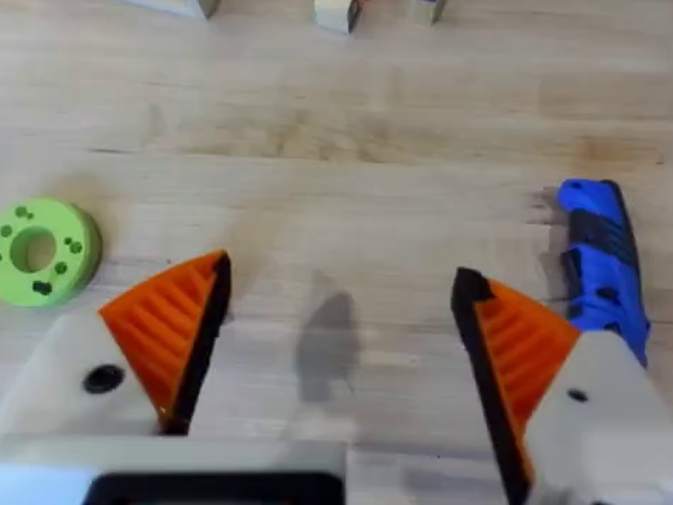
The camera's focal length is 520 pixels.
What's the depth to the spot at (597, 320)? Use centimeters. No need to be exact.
36
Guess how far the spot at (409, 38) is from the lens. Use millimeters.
450
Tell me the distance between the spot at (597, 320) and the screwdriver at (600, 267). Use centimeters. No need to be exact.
4
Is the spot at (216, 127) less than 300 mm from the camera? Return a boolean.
false
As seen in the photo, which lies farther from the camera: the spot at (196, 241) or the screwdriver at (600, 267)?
spot at (196, 241)
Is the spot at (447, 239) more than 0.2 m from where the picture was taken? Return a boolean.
true
